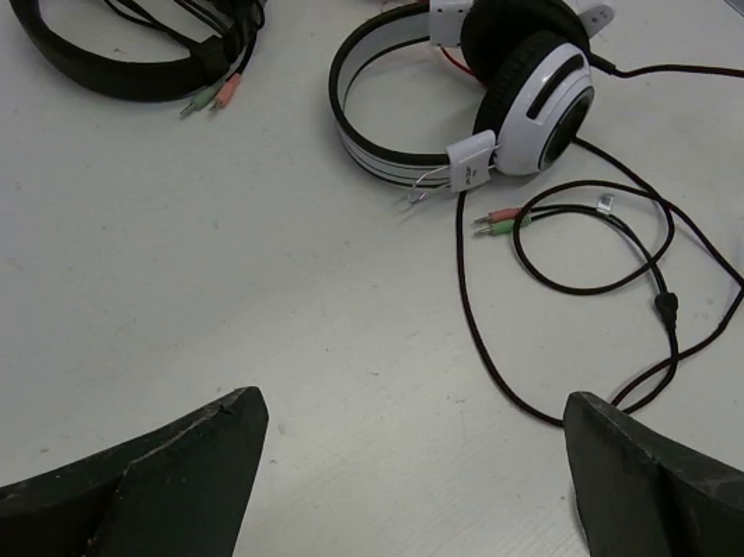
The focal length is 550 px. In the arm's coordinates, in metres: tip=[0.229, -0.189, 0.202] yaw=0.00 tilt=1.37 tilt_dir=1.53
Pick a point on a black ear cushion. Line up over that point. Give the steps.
Black ear cushion: pixel (531, 52)
Going straight down, the gripper lands at: (360, 519)
Gap right in the picture ≈ 0.086 m
Gap up in the picture ≈ 0.282 m
Picture right, in the arm's axes = (cos(yaw), sin(yaw)) = (cos(0.00), sin(0.00)) = (1.000, 0.000)
Picture up, in the arm's axes = (-sin(yaw), cos(yaw)) = (0.000, 1.000)
Move = gap right × picture right + gap up × picture up = 0.086 × (1.000, 0.000) + 0.282 × (0.000, 1.000) = (0.086, 0.282) m
Goal = tip + move = (0.229, -0.189) + (0.086, 0.282) = (0.315, 0.093) m
Length of the move = √(0.086² + 0.282²) = 0.295 m
Already lined up (within 0.02 m)? 0.295 ≥ 0.02, so no
